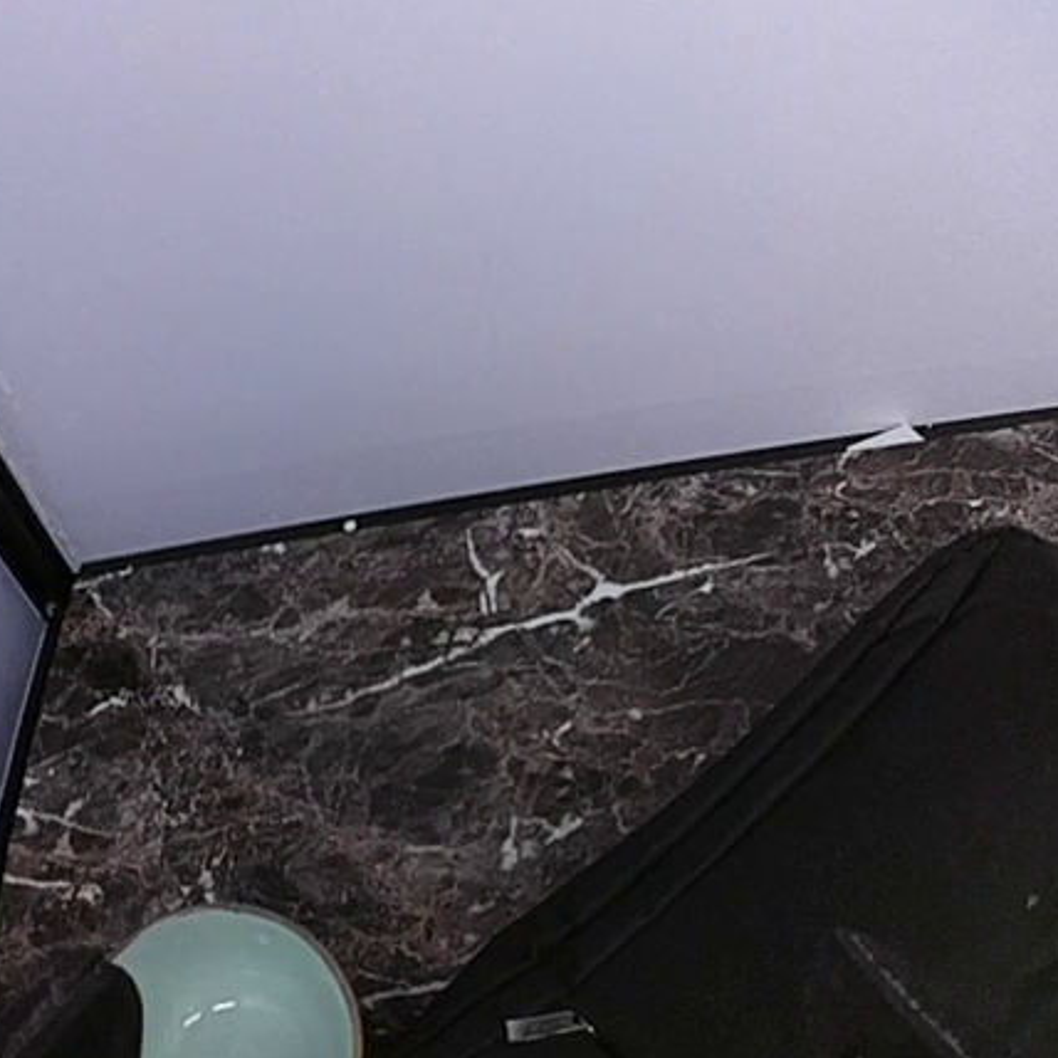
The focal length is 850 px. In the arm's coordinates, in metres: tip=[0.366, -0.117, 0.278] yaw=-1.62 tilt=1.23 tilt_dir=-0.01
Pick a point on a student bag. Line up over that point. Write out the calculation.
Student bag: pixel (972, 873)
Spot straight below the gripper: below the picture
Error right in the picture ~ 0.175 m
Error up in the picture ~ 0.081 m
Picture right, in the arm's axes = (cos(yaw), sin(yaw)) = (cos(-1.62), sin(-1.62)) = (-0.049, -0.999)
Picture up, in the arm's axes = (-sin(yaw), cos(yaw)) = (0.999, -0.049)
Move = error right * picture right + error up * picture up = 0.175 * (-0.049, -0.999) + 0.081 * (0.999, -0.049) = (0.072, -0.179) m
New position = tip + move = (0.366, -0.117) + (0.072, -0.179) = (0.438, -0.296) m
Length of the move = sqrt(0.072**2 + (-0.179)**2) = 0.193 m
Lined up to begin with (within 0.02 m)? 0.193 >= 0.02, so no
